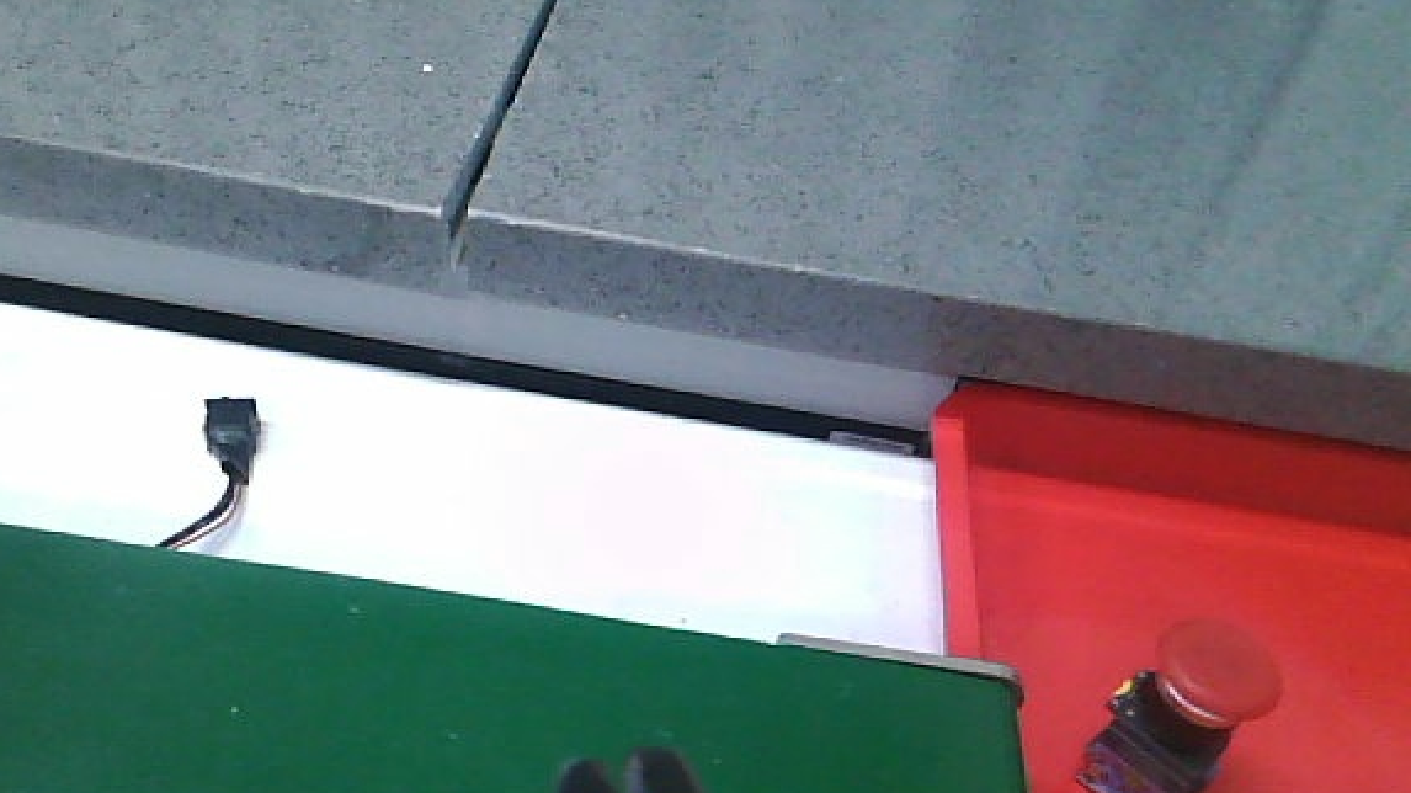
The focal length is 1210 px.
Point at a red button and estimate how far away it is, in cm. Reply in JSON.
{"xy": [1222, 683], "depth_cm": 38.2}
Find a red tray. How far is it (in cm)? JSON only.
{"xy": [1101, 523], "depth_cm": 53.3}
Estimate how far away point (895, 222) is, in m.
0.509
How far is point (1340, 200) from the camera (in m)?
0.554
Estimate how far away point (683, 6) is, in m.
0.627
